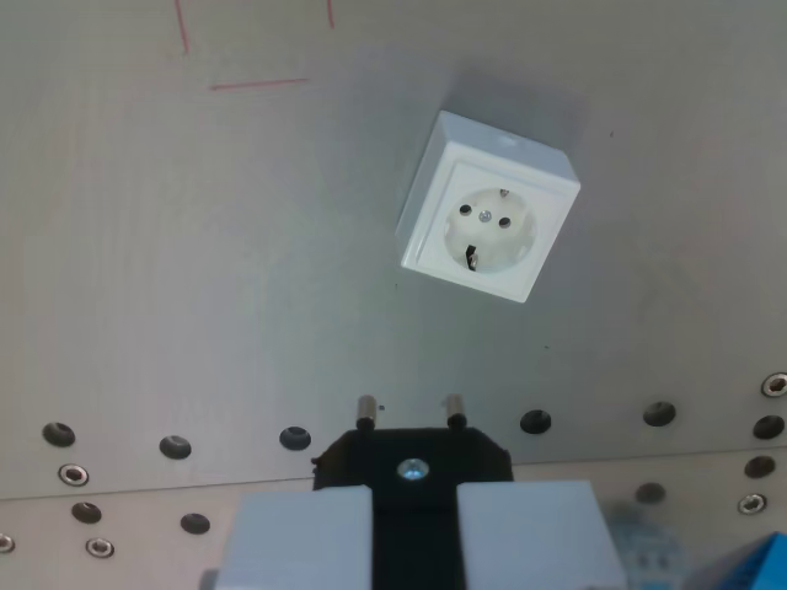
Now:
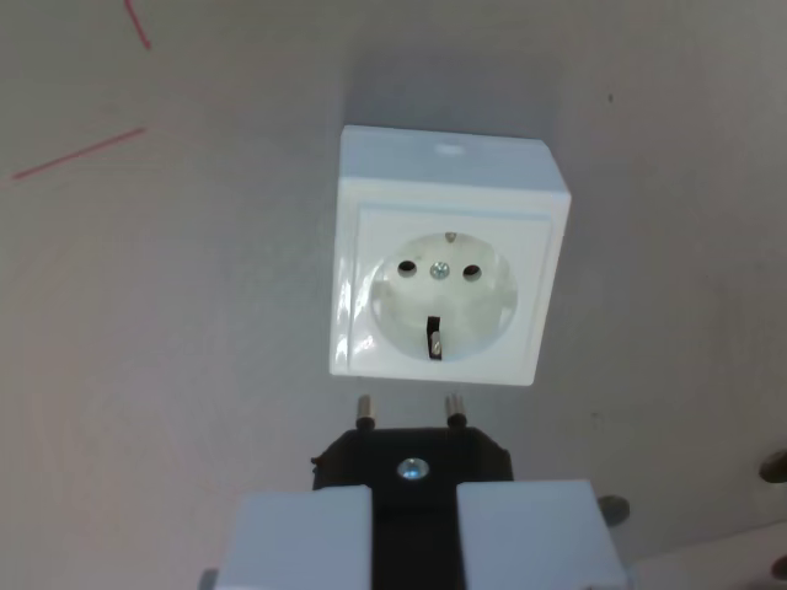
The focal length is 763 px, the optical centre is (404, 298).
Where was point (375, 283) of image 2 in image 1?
[451, 212]
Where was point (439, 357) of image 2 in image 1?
[474, 269]
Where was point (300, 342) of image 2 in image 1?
[364, 251]
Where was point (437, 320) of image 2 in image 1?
[473, 248]
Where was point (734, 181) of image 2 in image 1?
[673, 206]
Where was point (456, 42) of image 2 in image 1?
[526, 75]
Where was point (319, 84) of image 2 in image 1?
[432, 79]
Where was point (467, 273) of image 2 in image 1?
[501, 222]
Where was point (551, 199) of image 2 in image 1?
[569, 185]
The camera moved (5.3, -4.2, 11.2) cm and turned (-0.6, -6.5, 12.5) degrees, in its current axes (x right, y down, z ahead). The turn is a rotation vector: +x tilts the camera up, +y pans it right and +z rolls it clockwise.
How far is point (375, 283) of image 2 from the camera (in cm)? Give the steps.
In image 1: (451, 212)
Lens distortion: small
Without the rotation = (451, 212) rotated by (0.6, 6.5, -12.5) degrees = (517, 185)
Shift in x = 517 - 375 = 142 px
Pixels from centre = 517 - 404 = 113 px
Depth = (focal length * move right - pixels from centre * move ahead) / shift = (763 * 5.3 - 113 * 11.2) / 142 = (4043.9 - 1265.6) / 142 = 2778.3 / 142 = 19.6 cm
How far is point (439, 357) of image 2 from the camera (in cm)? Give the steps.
In image 1: (474, 269)
Lens distortion: small
Without the rotation = (474, 269) rotated by (0.6, 6.5, -12.5) degrees = (553, 236)
Shift in y = 236 - 357 = -121 px
Pixels from centre = 236 - 298 = -62 px
Depth = (focal length * move down - pixels from centre * move ahead) / shift = (763 * (-4.2) - (-62) * 11.2) / (-121) = (-3204.6 - (-694.4)) / (-121) = -2510.2 / (-121) = 20.7 cm
